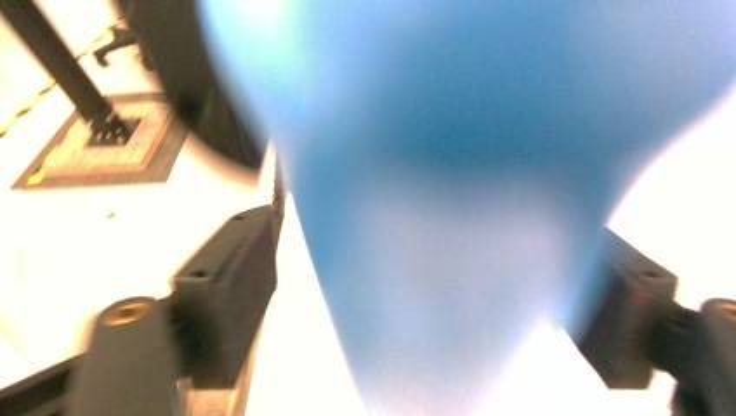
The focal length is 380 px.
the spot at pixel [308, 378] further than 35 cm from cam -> No.
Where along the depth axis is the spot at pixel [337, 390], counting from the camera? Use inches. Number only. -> 9.0
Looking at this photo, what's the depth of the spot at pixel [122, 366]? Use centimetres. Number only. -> 5.5
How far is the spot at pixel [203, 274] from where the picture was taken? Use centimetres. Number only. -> 7.4
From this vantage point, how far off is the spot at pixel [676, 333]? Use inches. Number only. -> 2.4
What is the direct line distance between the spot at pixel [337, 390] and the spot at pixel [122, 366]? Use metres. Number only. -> 0.197
